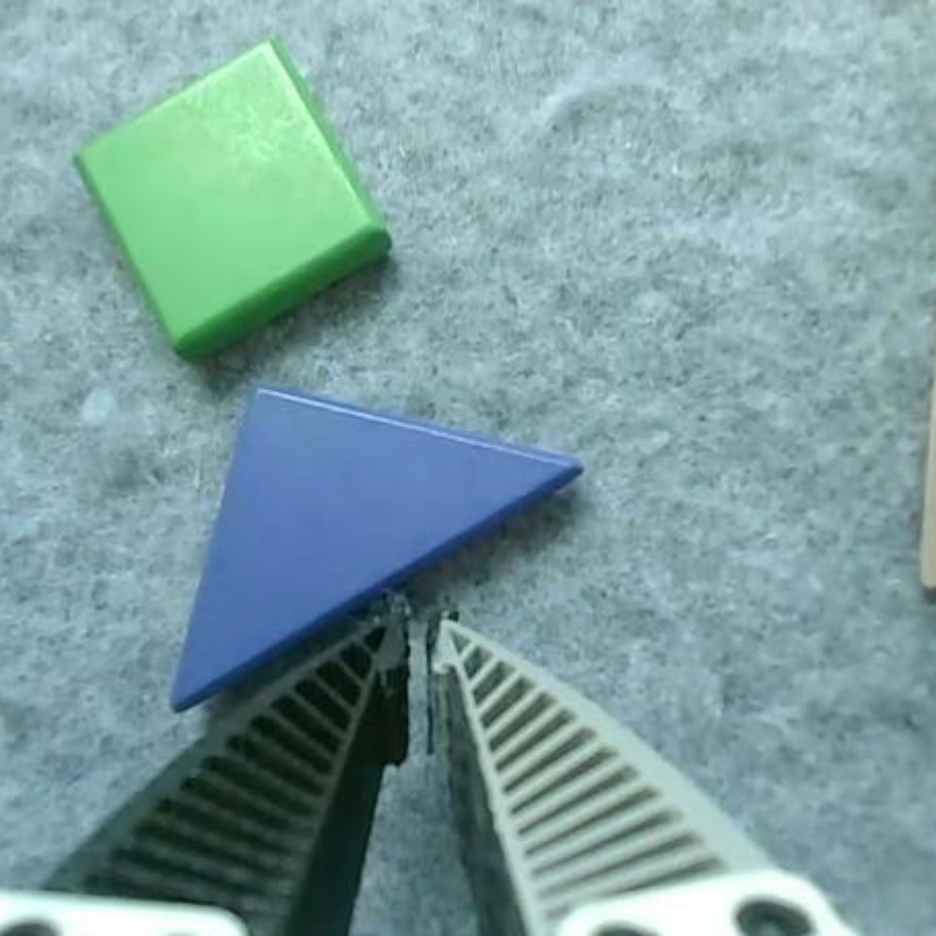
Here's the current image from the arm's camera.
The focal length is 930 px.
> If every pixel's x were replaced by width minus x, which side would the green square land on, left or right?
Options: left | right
right
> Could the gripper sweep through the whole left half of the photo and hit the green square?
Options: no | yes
yes
